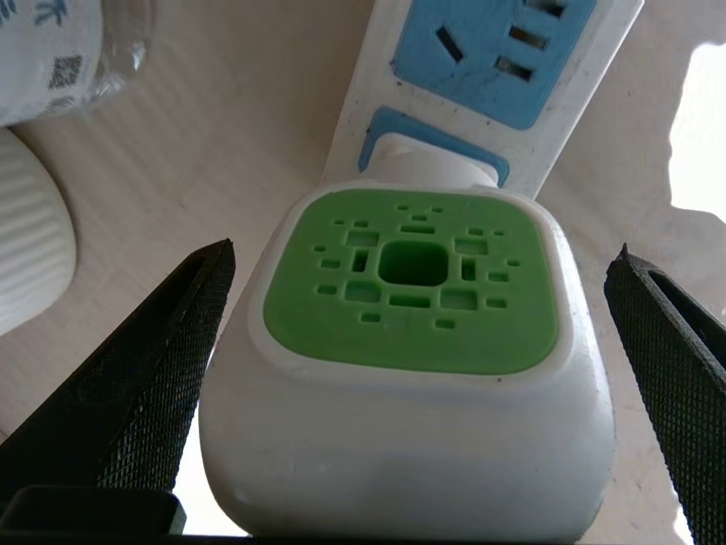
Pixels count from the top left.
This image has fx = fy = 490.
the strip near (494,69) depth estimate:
10.6 cm.
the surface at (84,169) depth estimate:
17.0 cm.
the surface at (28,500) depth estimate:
6.8 cm.
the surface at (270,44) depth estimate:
13.4 cm.
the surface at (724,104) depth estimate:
11.2 cm.
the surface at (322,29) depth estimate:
12.9 cm.
